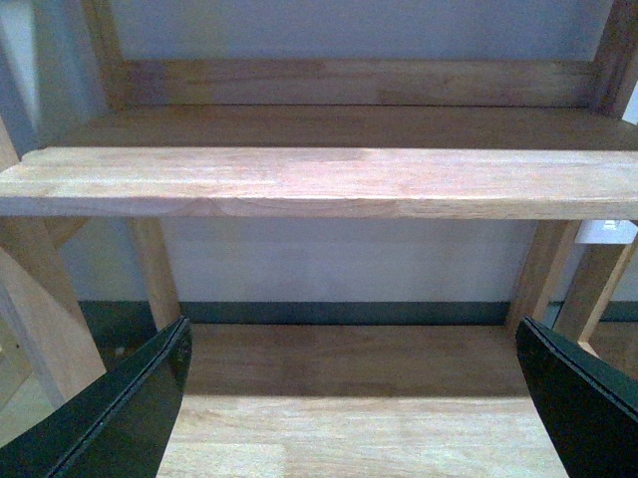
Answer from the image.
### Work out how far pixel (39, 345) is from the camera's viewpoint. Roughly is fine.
36 centimetres

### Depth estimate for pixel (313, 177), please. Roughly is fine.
32 centimetres

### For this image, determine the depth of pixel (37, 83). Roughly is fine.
45 centimetres

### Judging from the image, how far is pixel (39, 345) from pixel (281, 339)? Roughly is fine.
42 centimetres

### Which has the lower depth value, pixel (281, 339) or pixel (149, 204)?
Pixel (149, 204)

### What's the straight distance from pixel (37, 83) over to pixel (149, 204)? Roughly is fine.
29 centimetres

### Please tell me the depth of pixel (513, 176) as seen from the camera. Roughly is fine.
33 centimetres

